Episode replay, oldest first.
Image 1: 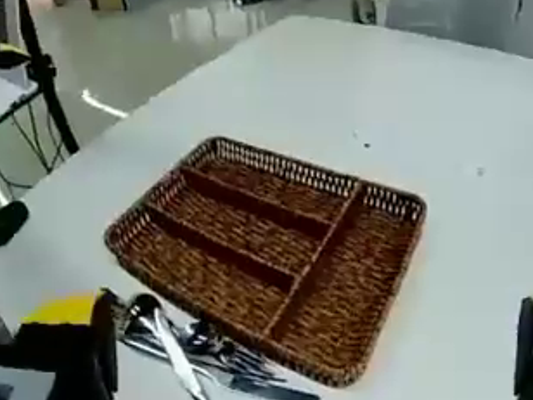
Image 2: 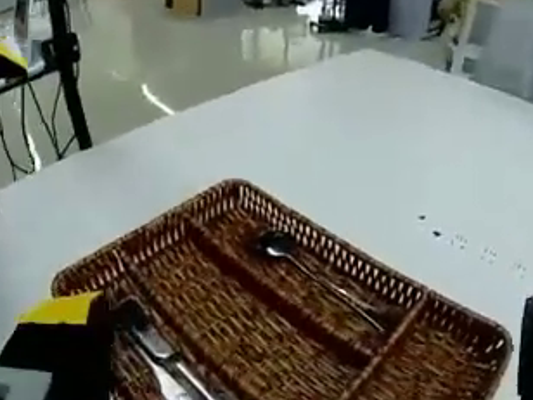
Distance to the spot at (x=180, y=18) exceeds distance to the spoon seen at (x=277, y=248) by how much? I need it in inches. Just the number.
162.8

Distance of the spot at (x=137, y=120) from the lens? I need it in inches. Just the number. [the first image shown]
30.0

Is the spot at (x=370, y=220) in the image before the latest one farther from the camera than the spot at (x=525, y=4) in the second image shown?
no

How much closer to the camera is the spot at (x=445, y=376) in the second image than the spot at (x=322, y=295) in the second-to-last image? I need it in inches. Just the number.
5.6

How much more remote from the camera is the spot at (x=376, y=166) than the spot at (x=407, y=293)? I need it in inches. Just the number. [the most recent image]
8.4

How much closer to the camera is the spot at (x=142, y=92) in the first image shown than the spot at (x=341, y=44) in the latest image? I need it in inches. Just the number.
36.7

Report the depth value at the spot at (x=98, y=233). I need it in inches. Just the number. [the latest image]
17.2

